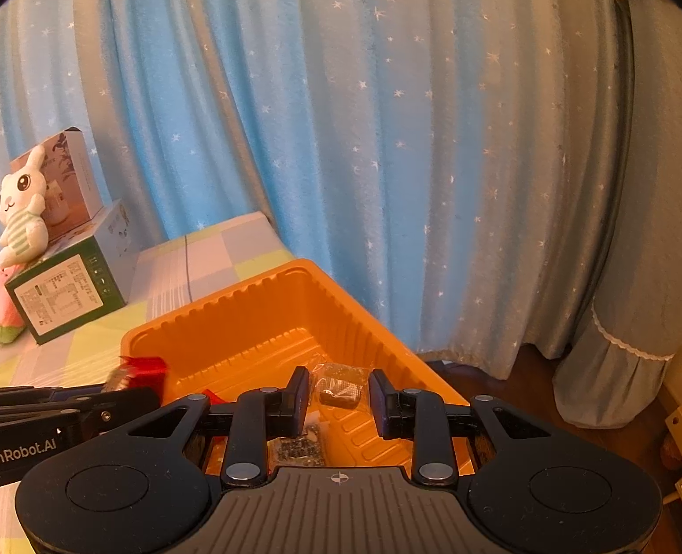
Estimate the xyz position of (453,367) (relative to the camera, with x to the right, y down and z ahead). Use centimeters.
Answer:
(44.2, 35.0, 120.9)

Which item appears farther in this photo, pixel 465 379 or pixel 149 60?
pixel 465 379

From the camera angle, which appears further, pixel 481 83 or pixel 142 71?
pixel 481 83

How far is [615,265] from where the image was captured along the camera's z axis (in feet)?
2.426

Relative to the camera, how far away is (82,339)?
386mm

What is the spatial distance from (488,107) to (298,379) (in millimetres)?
834

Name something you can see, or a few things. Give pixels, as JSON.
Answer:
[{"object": "clear-wrapped snack", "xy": [340, 387]}]

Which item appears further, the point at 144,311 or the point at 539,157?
the point at 539,157

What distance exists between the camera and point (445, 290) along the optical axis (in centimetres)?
101.1

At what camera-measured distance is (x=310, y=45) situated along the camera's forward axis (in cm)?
58.2

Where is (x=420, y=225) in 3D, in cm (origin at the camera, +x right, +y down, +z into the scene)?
(21.3, -14.1, 86.8)

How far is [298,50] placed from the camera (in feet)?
1.939

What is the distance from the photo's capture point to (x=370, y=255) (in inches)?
32.71

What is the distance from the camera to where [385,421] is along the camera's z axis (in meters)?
0.092

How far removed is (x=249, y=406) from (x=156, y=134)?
763mm

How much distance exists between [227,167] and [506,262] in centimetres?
81.1

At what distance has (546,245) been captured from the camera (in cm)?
79.6

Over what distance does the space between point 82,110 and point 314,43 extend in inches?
22.36
